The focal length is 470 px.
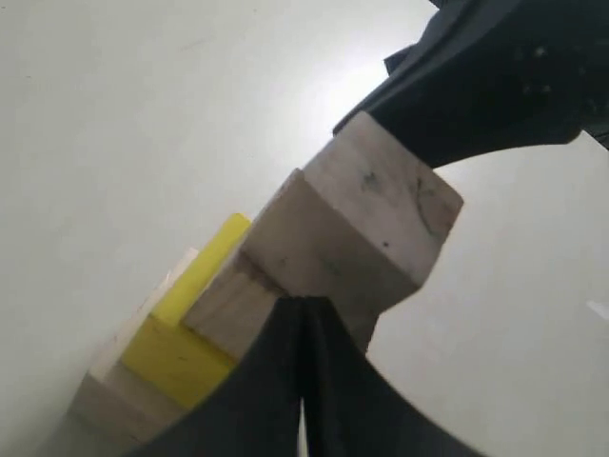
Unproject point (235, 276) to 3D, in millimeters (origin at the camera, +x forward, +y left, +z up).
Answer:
(141, 20, -21)

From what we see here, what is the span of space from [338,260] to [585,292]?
531 millimetres

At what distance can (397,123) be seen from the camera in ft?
0.450

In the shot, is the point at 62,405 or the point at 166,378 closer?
the point at 166,378

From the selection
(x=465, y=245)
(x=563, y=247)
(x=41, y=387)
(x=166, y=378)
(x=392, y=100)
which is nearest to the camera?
(x=392, y=100)

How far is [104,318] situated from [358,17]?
1.642 feet

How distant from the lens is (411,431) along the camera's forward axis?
0.211 ft

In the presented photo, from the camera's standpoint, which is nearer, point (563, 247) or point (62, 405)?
point (62, 405)

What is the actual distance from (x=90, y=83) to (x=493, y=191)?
0.443 metres

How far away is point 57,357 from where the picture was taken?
0.875ft

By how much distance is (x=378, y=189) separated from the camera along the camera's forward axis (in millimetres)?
120

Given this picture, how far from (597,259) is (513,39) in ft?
1.884

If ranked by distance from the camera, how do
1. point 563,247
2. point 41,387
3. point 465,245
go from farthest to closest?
1. point 563,247
2. point 465,245
3. point 41,387

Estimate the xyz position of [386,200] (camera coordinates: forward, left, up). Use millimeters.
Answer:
(120, -22, 2)

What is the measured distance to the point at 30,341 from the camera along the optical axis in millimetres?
265

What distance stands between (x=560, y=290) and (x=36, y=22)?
0.569m

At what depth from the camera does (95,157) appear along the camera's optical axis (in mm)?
340

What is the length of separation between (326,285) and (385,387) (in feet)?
0.167

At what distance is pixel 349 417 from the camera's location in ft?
0.223

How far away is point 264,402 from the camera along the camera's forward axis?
0.071 metres

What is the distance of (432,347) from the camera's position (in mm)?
397

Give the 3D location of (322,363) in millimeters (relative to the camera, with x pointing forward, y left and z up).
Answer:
(85, -3, -28)

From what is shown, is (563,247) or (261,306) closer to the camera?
(261,306)
